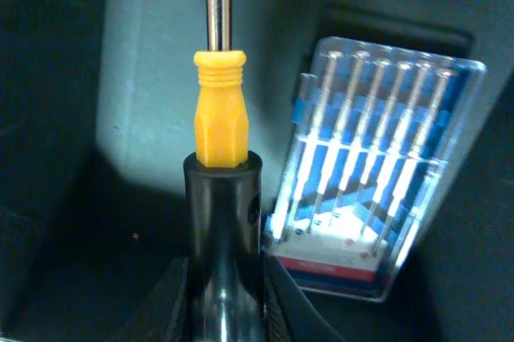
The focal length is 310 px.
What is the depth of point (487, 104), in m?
0.15
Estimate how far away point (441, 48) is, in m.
0.14
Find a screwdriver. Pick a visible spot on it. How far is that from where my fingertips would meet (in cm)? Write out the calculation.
Where the fingertips would meet: pixel (222, 283), depth ≈ 9.5 cm
Screwdriver: pixel (444, 74), depth ≈ 14.8 cm
Ahead = object depth - fingertip depth = 14.8 - 9.5 = 5.3 cm
Right of the fingertips ≈ 10.8 cm
Down from the fingertips ≈ -8.1 cm
Distance = √(ahead² + right² + down²) = √(5.3² + 10.8² + (-8.1)²) = 14.5 cm
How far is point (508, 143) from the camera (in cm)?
13.6
